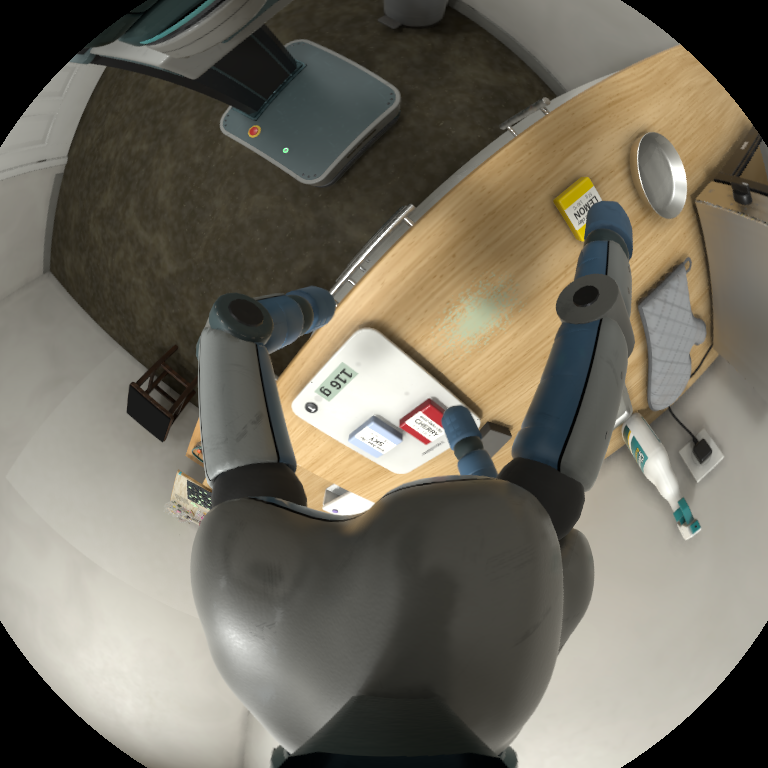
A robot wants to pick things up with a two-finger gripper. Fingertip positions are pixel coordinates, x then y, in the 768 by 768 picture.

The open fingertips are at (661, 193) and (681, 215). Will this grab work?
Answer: Yes

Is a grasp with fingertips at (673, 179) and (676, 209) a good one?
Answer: No

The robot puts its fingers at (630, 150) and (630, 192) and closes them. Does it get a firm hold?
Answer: No

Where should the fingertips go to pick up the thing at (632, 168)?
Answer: [[616, 173], [643, 168]]

